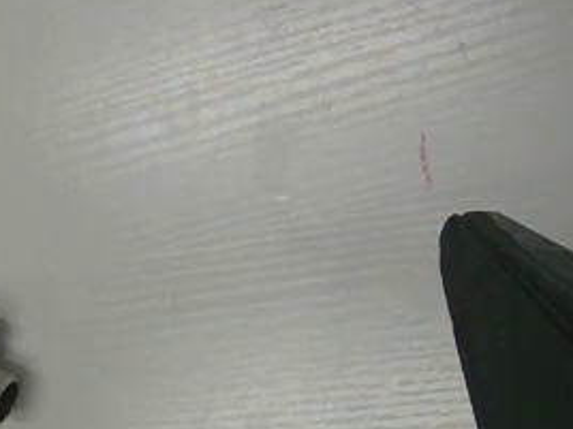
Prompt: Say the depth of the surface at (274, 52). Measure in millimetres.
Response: 289

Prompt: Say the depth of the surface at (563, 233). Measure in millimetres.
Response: 270

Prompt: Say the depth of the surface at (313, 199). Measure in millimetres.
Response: 290

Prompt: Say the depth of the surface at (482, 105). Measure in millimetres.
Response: 272

